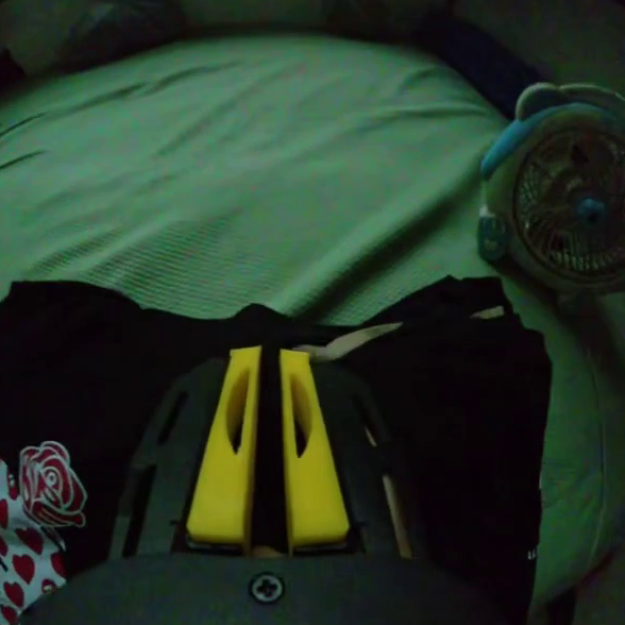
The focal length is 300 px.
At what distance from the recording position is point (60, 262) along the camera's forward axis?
0.323 m

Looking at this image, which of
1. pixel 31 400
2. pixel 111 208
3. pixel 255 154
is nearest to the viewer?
pixel 31 400

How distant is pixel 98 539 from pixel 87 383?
17.4 cm

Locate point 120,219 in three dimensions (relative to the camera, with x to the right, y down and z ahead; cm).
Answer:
(-26.4, -14.3, 36.3)

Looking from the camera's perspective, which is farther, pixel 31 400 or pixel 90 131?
pixel 90 131

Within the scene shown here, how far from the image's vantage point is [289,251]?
36.6 centimetres

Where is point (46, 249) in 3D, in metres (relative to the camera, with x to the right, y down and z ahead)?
(-0.385, -0.113, 0.330)

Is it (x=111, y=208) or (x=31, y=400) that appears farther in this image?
(x=111, y=208)

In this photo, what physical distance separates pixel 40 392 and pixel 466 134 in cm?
90.1

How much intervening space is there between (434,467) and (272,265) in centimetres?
27.1

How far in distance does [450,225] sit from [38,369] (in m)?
0.593

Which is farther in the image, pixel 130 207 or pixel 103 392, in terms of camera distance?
pixel 130 207

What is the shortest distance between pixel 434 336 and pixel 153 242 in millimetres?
338

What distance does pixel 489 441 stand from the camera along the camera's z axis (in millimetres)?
196

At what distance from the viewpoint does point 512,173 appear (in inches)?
13.59

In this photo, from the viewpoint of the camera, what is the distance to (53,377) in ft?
0.847

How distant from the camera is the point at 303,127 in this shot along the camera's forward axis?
19.94 inches

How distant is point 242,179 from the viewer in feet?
1.360

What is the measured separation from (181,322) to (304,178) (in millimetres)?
278

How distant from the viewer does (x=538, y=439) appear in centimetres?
20.5

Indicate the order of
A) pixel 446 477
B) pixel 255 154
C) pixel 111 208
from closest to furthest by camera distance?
pixel 446 477
pixel 111 208
pixel 255 154

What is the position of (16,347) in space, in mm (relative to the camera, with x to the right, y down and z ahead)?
(-375, 25, 261)

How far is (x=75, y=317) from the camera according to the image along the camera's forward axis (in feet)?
0.952
